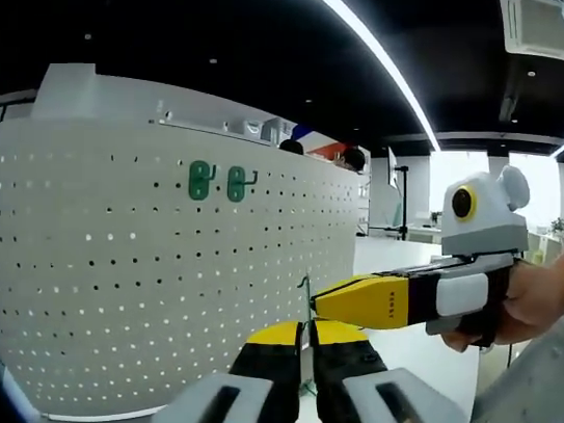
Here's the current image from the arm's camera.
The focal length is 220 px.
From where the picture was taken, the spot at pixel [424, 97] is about 2.695 metres away.
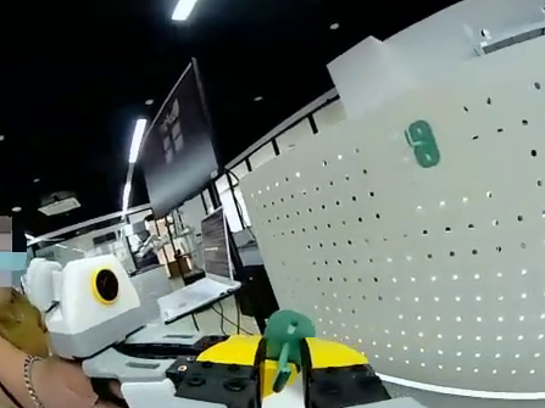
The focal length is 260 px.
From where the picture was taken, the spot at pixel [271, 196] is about 0.419 metres away.
